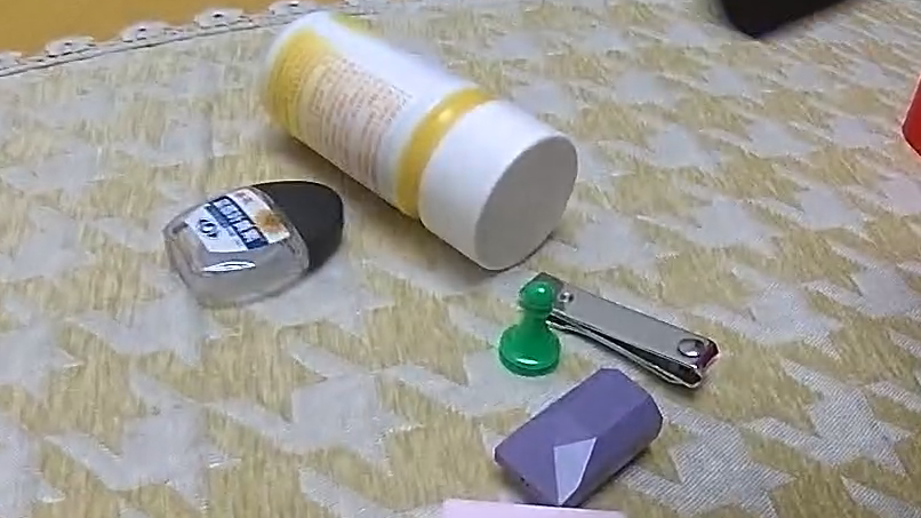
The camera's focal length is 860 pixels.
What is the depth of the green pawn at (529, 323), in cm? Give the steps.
True size ≈ 2.6 cm
Opposite edges: (529, 280), (529, 376)
Size in pixels = 376 - 280 = 96 px
Depth = focal length × true size / size in pixels = 860 × 2.6 / 96 = 23.3 cm
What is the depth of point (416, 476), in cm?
20.1
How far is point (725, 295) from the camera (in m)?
0.251
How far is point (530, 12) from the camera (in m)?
0.371
